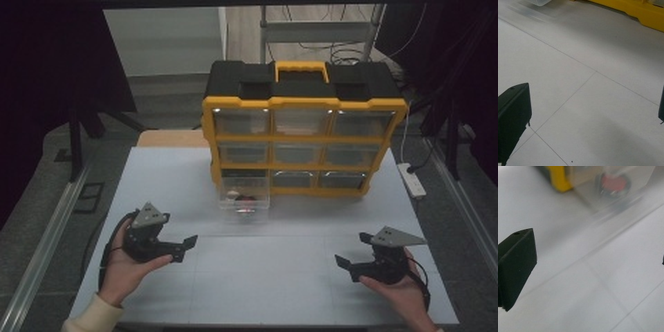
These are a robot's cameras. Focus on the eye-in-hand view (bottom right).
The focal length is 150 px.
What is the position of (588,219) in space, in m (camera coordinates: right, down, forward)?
(0.013, -0.048, 0.246)

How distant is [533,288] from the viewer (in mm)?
190

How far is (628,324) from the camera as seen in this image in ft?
0.56

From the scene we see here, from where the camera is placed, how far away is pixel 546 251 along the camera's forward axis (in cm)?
21.6

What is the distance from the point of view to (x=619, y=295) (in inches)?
7.29

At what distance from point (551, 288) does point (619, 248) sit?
0.11m

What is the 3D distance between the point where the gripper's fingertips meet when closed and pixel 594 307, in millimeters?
103

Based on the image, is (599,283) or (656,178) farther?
(656,178)

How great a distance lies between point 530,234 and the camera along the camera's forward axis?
89 millimetres

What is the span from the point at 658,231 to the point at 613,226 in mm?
75

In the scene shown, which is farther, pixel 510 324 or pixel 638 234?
pixel 638 234

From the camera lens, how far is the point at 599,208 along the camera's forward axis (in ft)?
0.82

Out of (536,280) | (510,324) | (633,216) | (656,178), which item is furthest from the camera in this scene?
(656,178)

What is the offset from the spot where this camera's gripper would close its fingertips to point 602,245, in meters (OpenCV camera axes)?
(0.021, -0.001, 0.114)

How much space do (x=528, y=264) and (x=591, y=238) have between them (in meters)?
0.15

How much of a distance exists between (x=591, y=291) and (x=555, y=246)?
8.2 cm

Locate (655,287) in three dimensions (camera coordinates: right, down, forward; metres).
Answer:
(0.098, 0.051, 0.191)

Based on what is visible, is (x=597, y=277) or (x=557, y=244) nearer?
(x=597, y=277)

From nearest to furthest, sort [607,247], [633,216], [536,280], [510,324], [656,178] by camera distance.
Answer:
1. [510,324]
2. [536,280]
3. [607,247]
4. [633,216]
5. [656,178]

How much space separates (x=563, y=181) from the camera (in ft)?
0.81

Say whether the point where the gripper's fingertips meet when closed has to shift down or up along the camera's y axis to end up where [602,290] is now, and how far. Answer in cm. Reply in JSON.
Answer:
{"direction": "down", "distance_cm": 5.7}

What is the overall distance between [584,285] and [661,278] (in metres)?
0.11

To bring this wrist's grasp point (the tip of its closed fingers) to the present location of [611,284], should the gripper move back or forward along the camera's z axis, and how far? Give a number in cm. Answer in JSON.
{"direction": "forward", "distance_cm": 8.5}

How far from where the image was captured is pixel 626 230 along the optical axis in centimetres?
23.5

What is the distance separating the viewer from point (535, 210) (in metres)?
0.25

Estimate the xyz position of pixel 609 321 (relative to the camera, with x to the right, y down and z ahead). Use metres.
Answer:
(0.033, 0.084, 0.171)

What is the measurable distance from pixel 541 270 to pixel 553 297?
39mm
